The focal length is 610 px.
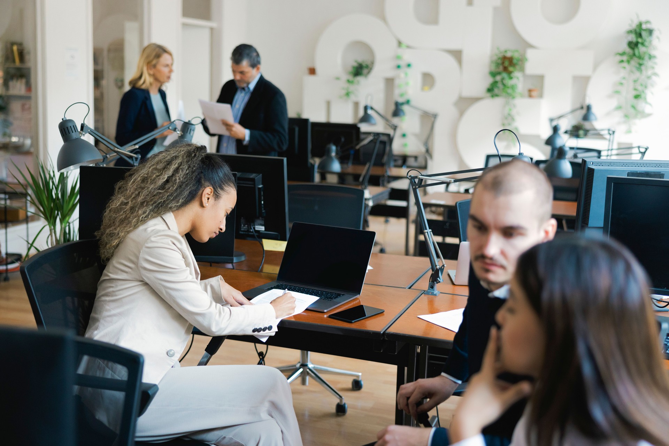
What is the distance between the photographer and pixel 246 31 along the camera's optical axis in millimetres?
8398

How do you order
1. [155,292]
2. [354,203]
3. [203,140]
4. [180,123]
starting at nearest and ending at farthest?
[155,292] < [354,203] < [180,123] < [203,140]

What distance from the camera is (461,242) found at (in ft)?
8.04

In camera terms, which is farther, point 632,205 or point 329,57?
point 329,57

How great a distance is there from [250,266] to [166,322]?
869 millimetres

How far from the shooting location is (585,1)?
22.6 feet

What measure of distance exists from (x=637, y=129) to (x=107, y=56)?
5766 mm

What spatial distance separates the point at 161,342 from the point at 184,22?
600cm

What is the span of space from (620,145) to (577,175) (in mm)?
3236

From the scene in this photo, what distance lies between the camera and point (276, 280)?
230cm

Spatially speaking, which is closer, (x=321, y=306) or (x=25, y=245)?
(x=321, y=306)

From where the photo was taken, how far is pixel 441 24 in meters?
7.44

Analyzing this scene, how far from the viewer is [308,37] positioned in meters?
8.20

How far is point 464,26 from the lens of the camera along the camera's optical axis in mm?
7367

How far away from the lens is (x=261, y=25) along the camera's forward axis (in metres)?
8.34

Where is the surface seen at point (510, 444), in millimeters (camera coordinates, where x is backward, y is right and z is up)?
(-1074, 309, -390)

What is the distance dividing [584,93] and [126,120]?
5415 millimetres

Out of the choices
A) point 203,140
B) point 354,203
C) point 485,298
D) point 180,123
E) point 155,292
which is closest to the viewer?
point 485,298

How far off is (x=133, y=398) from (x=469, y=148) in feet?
22.5

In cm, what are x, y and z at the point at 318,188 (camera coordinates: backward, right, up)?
(-315, -8, 18)

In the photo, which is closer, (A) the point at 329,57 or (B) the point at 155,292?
(B) the point at 155,292

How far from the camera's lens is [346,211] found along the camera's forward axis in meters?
3.06

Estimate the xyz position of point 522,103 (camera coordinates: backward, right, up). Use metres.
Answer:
(-7.20, 2.21, 1.41)
